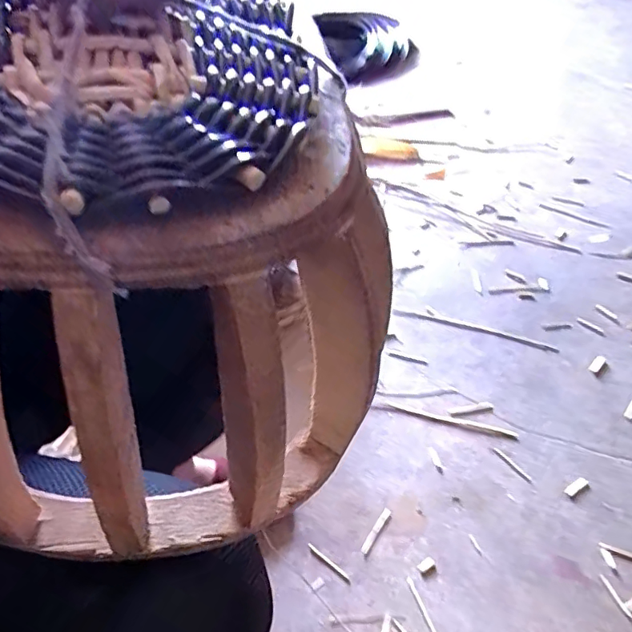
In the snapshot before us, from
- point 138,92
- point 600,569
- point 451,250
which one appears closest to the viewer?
point 138,92

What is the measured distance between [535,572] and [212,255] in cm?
66.7

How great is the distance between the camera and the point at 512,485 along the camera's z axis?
0.749 metres

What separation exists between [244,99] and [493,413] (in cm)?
74.5

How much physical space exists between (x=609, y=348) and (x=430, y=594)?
57.2cm

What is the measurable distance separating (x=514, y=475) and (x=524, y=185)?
90.1cm

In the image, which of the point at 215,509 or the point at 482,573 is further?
the point at 482,573

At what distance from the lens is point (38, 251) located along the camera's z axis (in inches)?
6.25

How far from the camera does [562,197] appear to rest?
1.386 m

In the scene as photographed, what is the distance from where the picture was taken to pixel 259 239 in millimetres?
177

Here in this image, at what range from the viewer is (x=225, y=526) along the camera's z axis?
239 millimetres

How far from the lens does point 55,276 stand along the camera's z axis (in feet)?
0.524

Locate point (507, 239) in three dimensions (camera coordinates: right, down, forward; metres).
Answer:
(0.431, -0.159, 1.263)

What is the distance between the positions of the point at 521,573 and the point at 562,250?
773mm

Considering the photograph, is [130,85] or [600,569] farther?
[600,569]

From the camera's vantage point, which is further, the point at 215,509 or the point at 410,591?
the point at 410,591

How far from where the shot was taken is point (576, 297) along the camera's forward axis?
1072 millimetres

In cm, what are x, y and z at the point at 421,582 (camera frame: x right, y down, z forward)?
(13.6, 34.3, 63.8)

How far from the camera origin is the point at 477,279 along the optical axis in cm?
113.5

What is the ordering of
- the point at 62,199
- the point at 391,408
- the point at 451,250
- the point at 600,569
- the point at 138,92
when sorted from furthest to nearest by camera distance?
1. the point at 451,250
2. the point at 391,408
3. the point at 600,569
4. the point at 138,92
5. the point at 62,199

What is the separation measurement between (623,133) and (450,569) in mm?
1510

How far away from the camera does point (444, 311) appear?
1052 mm

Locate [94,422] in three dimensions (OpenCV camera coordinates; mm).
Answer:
(-73, 36, 172)
